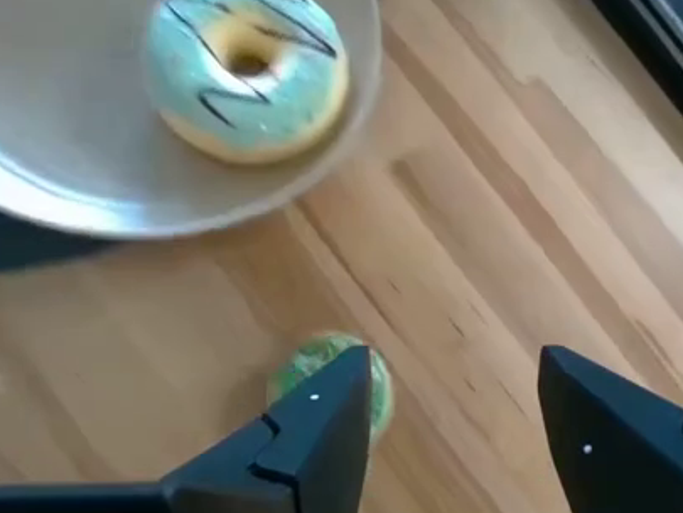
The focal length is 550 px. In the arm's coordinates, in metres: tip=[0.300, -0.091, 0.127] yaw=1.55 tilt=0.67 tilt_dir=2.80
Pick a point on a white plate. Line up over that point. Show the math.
White plate: pixel (4, 91)
Spot straight below the gripper: (354, 399)
Gap right in the picture: about -0.152 m
Gap up in the picture: about 0.120 m
Picture right, in the arm's axes = (cos(yaw), sin(yaw)) = (cos(1.55), sin(1.55)) = (0.021, 1.000)
Picture up, in the arm's axes = (-sin(yaw), cos(yaw)) = (-1.000, 0.021)
Move = gap right * picture right + gap up * picture up = -0.152 * (0.021, 1.000) + 0.120 * (-1.000, 0.021) = (-0.123, -0.149) m
New position = tip + move = (0.300, -0.091) + (-0.123, -0.149) = (0.177, -0.240) m
Length of the move = sqrt((-0.123)^2 + (-0.149)^2) = 0.193 m
Lined up already (within 0.02 m)? 0.193 >= 0.02, so no
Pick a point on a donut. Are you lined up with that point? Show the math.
Donut: pixel (243, 43)
Spot straight below the gripper: (354, 399)
Gap right in the picture: about -0.058 m
Gap up in the picture: about 0.147 m
Picture right, in the arm's axes = (cos(yaw), sin(yaw)) = (cos(1.55), sin(1.55)) = (0.021, 1.000)
Picture up, in the arm's axes = (-sin(yaw), cos(yaw)) = (-1.000, 0.021)
Move = gap right * picture right + gap up * picture up = -0.058 * (0.021, 1.000) + 0.147 * (-1.000, 0.021) = (-0.148, -0.055) m
New position = tip + move = (0.300, -0.091) + (-0.148, -0.055) = (0.152, -0.146) m
Length of the move = sqrt((-0.148)^2 + (-0.055)^2) = 0.158 m
Lined up (within 0.02 m)? 0.158 >= 0.02, so no
